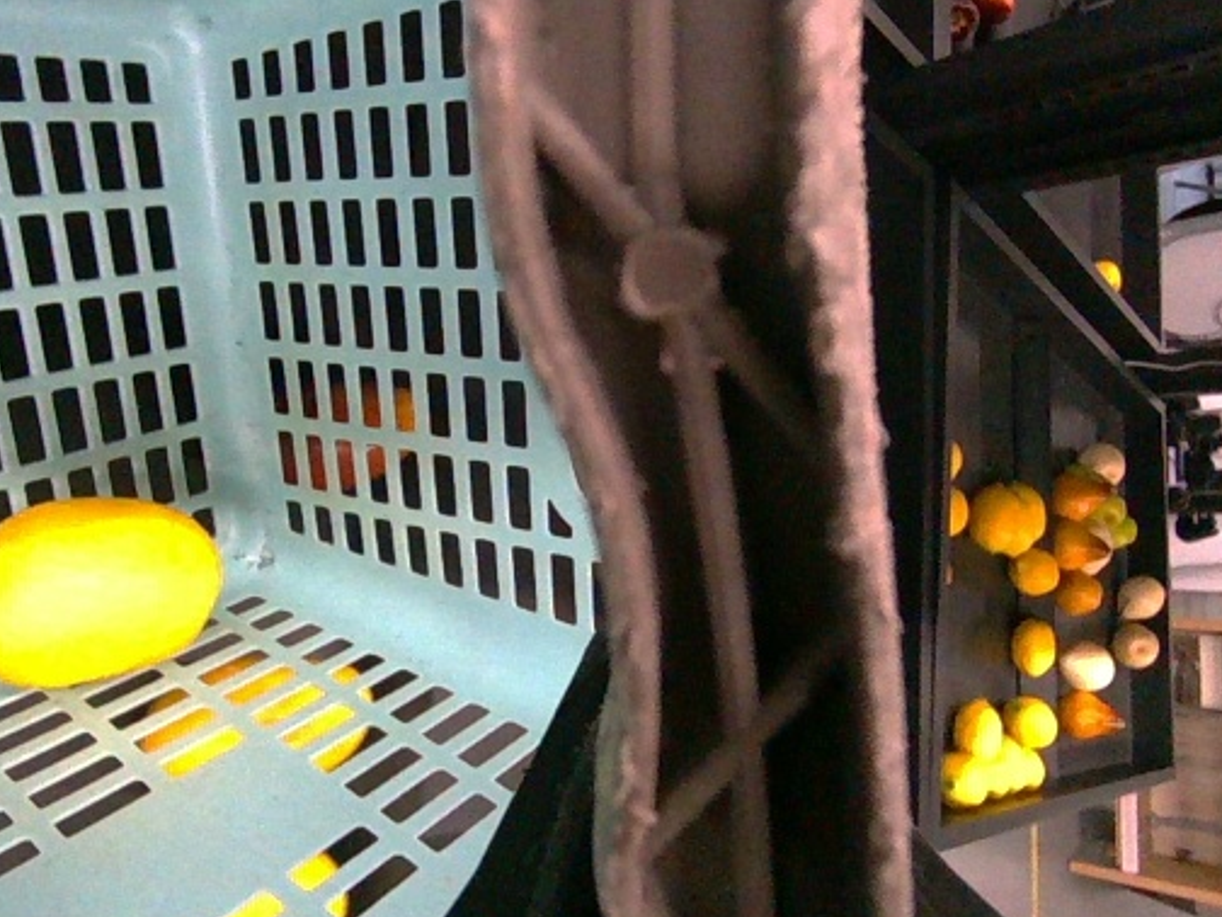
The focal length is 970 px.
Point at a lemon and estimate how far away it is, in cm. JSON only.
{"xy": [78, 590], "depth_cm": 27.6}
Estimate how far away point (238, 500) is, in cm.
35.7
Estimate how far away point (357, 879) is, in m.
0.23
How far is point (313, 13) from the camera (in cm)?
27.9
